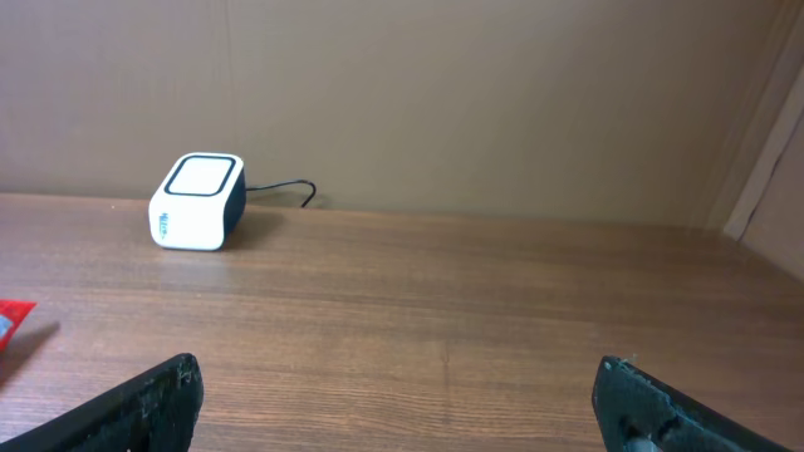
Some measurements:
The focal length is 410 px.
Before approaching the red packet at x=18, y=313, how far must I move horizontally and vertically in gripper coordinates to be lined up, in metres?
0.318 m left and 0.136 m down
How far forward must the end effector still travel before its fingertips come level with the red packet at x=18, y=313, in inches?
7.9 in
